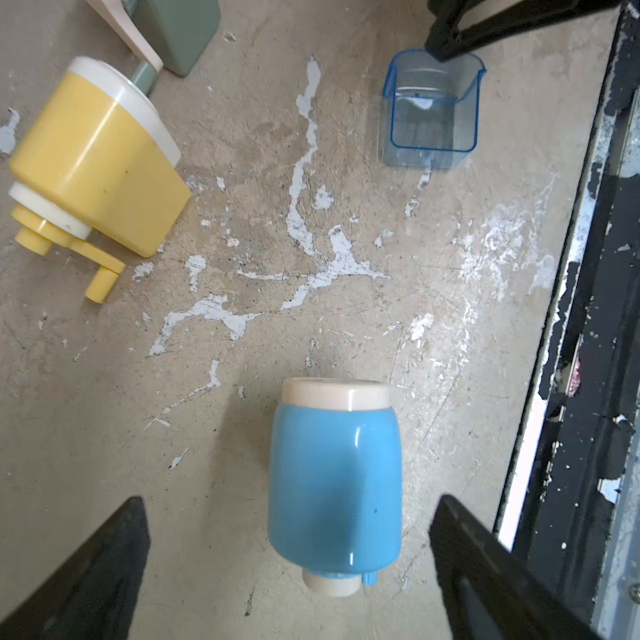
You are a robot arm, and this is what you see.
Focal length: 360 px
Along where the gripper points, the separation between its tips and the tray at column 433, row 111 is 21 cm.
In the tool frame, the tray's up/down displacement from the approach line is 9 cm up.
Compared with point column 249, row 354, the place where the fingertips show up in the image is lower.
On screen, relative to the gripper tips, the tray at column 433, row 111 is higher.
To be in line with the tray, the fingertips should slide 9 cm to the right.
